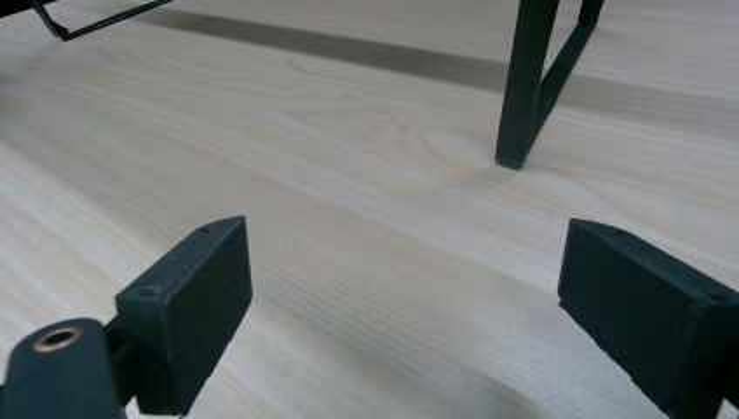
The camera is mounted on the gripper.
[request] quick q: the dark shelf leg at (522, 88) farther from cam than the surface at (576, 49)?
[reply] No
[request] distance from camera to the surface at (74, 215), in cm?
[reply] 14.3 cm
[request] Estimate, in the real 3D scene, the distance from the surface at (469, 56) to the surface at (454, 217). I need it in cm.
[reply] 12.7 cm
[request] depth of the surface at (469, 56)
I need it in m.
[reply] 0.211 m
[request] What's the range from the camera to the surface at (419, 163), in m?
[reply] 0.145 m
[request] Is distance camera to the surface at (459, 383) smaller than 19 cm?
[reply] Yes
